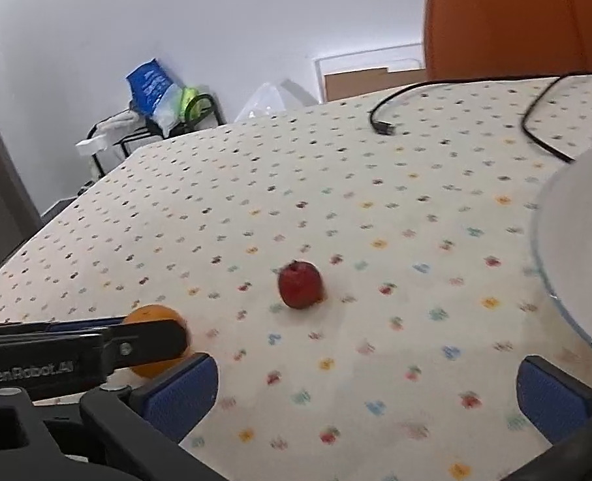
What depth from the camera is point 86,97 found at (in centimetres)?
220.2

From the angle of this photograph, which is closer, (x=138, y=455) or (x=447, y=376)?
(x=138, y=455)

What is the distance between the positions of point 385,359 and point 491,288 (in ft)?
0.212

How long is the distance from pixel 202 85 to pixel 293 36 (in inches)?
18.39

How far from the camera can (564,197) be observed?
0.678ft

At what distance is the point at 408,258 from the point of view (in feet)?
0.855

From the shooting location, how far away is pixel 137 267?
354mm

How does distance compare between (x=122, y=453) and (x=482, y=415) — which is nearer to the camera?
(x=122, y=453)

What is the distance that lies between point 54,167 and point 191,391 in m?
2.843

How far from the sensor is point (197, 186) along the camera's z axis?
0.453 metres

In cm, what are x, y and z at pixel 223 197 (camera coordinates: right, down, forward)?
(-6.1, -3.6, 40.8)

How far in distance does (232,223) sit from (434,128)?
0.189 metres

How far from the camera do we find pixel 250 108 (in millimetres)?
1721

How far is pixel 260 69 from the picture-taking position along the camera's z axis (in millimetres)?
1840

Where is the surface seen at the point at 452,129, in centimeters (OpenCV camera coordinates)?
(12.9, -9.3, 38.5)

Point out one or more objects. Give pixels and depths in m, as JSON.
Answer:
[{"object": "small red fruit", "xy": [298, 282], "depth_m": 0.252}, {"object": "white plate", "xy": [561, 228], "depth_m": 0.194}, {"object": "orange chair", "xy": [580, 6], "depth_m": 0.523}]

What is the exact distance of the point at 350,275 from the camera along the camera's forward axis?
26.7 cm

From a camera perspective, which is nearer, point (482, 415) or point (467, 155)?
point (482, 415)
